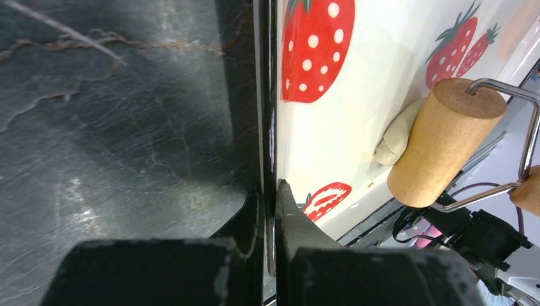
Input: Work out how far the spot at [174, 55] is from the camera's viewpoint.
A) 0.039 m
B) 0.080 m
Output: B
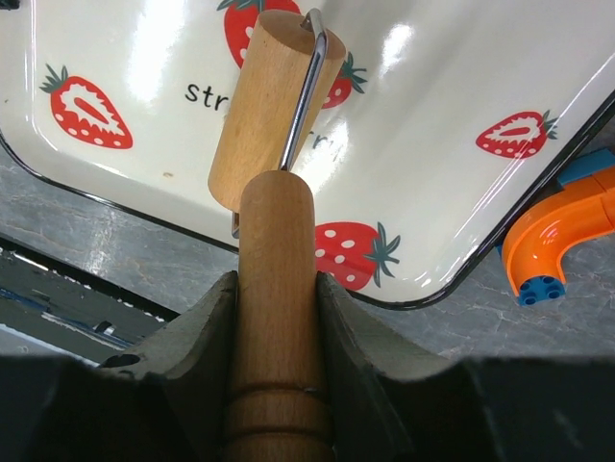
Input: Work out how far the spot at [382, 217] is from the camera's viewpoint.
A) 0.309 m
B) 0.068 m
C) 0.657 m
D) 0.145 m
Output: A
